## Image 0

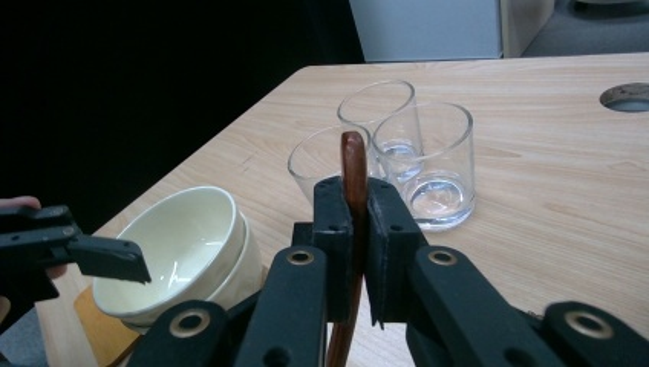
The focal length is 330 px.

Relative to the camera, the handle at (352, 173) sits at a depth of 9.1 cm.
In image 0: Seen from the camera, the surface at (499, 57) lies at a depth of 144.3 cm.
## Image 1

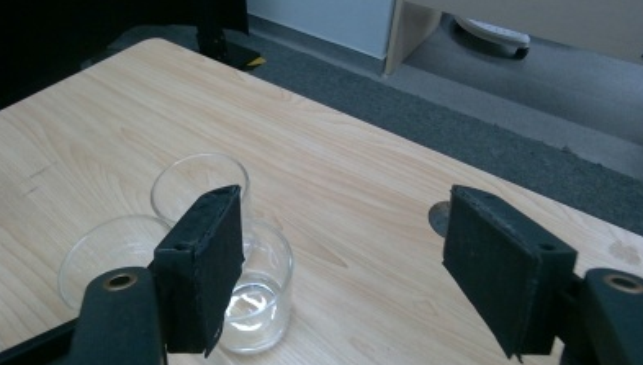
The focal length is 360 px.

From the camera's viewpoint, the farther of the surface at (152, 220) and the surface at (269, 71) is the surface at (269, 71).
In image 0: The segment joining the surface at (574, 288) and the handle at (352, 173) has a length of 20.3 cm.
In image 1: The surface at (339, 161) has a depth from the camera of 40.7 cm.
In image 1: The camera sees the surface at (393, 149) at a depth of 42.1 cm.
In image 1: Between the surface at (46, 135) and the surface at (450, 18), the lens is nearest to the surface at (46, 135).
